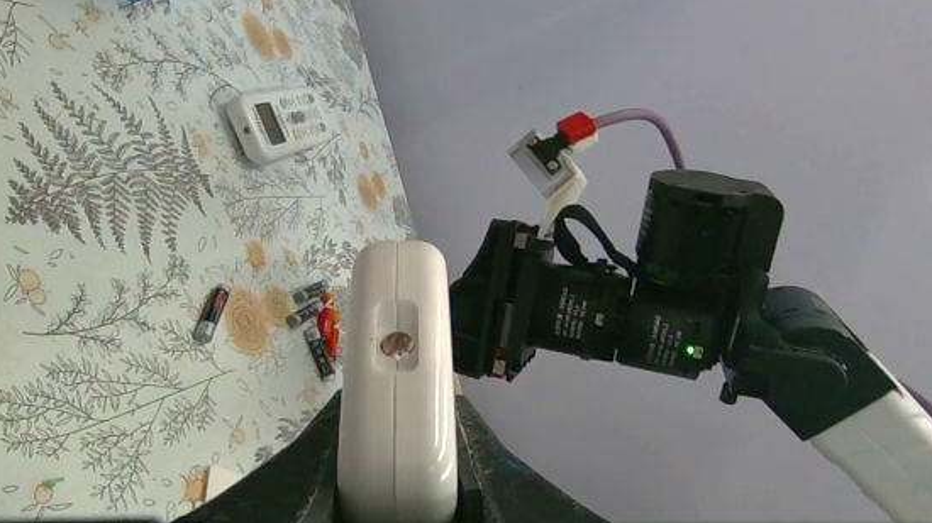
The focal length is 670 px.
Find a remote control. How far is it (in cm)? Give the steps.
Position in the image: (278, 124)
Endpoints: (268, 92), (292, 155)
Size in pixels = √((292 - 268)² + (155 - 92)²) = 67 px
Physical size ≈ 4.9 cm
Distance from the camera = focal length · physical size / size in pixels = 670 · 4.9 / 67 = 49.0 cm
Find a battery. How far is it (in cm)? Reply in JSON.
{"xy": [217, 298], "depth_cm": 39.9}
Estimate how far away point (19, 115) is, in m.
0.31
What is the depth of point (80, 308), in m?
0.31
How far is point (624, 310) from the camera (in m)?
0.40
